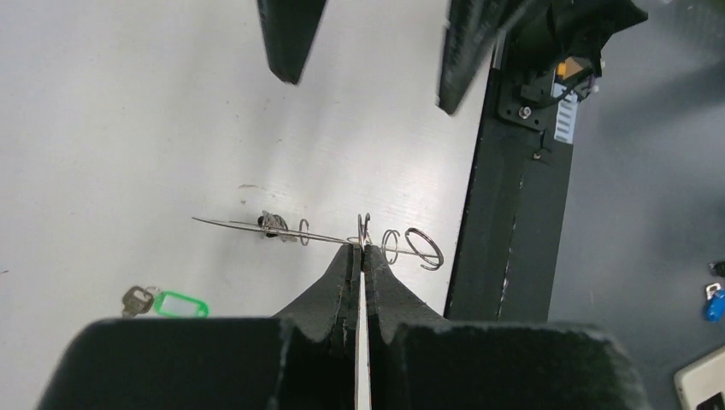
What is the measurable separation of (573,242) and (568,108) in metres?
0.170

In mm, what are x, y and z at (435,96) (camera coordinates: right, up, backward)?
(77, 127, -425)

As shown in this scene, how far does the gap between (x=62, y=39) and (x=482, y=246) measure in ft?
1.525

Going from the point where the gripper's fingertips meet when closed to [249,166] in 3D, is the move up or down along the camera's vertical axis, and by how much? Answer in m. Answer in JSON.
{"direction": "up", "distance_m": 0.060}

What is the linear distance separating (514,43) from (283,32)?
0.393 metres

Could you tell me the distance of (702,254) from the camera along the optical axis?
0.510 metres

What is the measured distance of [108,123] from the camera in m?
0.340

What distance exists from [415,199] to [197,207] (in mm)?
222

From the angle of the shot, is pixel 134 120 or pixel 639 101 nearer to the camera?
pixel 134 120

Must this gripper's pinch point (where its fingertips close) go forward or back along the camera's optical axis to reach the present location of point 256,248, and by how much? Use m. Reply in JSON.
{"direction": "forward", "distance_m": 0.214}

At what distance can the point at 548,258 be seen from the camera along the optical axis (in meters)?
0.445

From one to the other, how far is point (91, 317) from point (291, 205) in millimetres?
201

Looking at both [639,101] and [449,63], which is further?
[639,101]

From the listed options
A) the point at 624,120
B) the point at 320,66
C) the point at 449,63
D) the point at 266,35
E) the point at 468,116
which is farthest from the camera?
the point at 624,120

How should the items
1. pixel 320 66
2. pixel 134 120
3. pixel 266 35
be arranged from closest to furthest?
1. pixel 266 35
2. pixel 134 120
3. pixel 320 66

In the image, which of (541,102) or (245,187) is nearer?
(245,187)

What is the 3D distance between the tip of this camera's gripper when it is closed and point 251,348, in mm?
118

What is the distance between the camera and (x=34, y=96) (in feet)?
1.073

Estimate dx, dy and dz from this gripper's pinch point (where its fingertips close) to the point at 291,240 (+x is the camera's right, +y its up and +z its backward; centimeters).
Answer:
(-7.5, -1.4, -22.3)

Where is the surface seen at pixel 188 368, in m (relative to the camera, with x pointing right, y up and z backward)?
(-0.015, -0.014, -0.031)

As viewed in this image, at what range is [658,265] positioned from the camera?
48.9 centimetres

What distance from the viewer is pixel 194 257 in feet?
1.144

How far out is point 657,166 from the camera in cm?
50.1

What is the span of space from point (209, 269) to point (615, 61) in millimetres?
569

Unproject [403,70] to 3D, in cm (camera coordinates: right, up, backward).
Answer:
(4.0, 15.4, -41.7)

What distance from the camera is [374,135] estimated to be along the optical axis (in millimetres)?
402

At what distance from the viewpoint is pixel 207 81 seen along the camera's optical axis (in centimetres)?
36.4
